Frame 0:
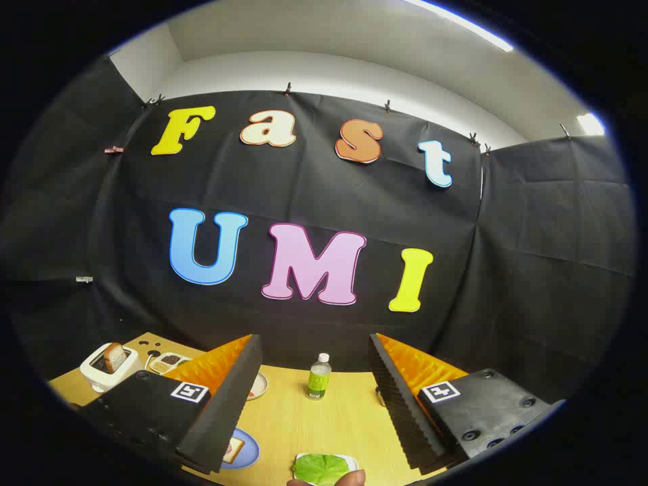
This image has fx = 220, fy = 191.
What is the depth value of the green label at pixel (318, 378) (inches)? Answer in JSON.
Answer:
{"value_in": 19.9}
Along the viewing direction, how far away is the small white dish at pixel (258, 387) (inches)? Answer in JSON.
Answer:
{"value_in": 21.4}
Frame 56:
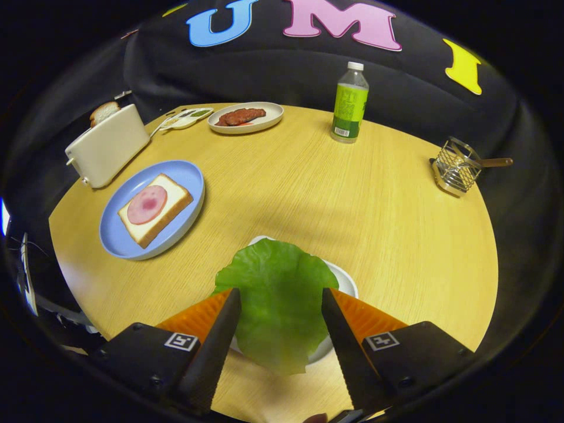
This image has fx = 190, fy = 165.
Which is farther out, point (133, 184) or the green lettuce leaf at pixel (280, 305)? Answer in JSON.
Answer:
{"value": "point (133, 184)"}
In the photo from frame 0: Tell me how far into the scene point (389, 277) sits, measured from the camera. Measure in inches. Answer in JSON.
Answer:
{"value_in": 32.3}
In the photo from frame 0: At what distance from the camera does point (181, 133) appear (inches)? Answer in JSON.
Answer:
{"value_in": 29.0}
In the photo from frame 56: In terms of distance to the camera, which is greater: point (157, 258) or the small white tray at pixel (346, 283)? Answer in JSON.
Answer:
{"value": "point (157, 258)"}
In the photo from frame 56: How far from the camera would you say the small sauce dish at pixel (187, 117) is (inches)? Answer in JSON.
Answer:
{"value_in": 19.1}
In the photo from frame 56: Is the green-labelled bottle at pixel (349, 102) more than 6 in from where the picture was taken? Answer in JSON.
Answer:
{"value": true}
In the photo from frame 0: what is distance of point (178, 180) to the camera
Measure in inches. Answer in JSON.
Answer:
{"value_in": 28.9}
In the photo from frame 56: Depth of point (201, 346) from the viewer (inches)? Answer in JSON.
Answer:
{"value_in": 2.5}
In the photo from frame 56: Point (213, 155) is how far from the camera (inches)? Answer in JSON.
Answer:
{"value_in": 14.5}
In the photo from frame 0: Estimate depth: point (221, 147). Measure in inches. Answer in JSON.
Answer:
{"value_in": 29.6}
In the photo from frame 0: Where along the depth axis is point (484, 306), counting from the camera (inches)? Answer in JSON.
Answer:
{"value_in": 30.9}
